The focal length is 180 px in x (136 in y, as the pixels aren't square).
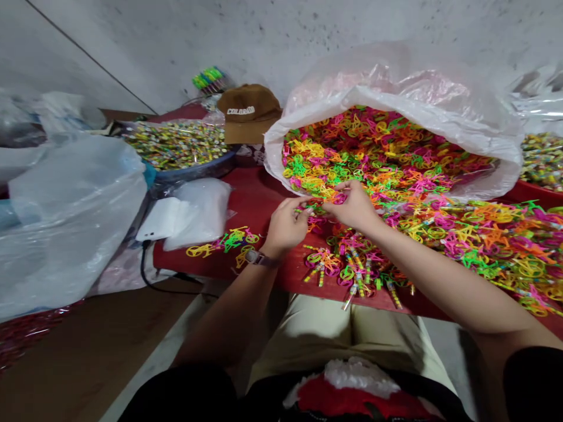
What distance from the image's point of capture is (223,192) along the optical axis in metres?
0.579

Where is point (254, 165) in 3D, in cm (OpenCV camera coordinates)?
(-9.1, -21.6, 70.0)

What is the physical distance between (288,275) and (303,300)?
136 millimetres

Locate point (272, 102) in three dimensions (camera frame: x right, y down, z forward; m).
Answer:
(-0.019, -0.387, 0.515)

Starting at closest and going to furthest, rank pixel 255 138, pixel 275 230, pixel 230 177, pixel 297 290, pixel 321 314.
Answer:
1. pixel 275 230
2. pixel 297 290
3. pixel 321 314
4. pixel 255 138
5. pixel 230 177

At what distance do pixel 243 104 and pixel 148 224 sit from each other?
46.8 cm

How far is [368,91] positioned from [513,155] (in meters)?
0.349

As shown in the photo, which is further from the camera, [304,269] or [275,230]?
[304,269]

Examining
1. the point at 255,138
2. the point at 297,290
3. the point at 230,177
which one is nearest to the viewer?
the point at 297,290

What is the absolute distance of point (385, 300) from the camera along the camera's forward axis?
32.6 centimetres

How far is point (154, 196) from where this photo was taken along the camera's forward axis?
60.6cm

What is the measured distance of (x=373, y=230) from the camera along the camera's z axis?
0.258 m

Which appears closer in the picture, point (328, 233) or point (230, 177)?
point (328, 233)

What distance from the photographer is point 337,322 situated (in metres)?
0.411

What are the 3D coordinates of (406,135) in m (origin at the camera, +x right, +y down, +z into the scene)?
(0.321, -0.259, 0.414)

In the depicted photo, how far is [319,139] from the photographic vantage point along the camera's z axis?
1.758ft

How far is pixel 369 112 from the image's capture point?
1.334 ft

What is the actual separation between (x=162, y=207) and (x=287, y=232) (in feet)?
1.311

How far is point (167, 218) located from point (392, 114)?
2.081 ft

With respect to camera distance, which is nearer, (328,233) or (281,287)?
(281,287)

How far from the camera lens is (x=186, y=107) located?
132.8 cm

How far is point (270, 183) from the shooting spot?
634 millimetres

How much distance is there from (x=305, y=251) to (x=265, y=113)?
0.484 meters
